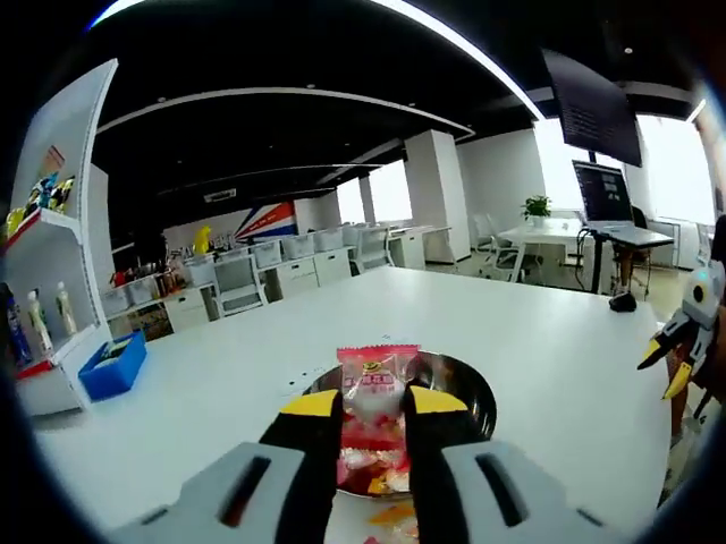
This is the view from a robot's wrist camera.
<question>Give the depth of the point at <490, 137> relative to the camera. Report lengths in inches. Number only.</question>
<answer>151.8</answer>
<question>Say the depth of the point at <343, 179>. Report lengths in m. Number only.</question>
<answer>5.695</answer>
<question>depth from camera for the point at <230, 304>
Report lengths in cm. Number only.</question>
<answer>192.8</answer>
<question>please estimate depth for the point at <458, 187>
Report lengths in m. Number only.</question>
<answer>4.051</answer>
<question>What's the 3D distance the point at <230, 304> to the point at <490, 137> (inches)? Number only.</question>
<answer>205.4</answer>
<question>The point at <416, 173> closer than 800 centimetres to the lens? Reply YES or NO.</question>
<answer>YES</answer>
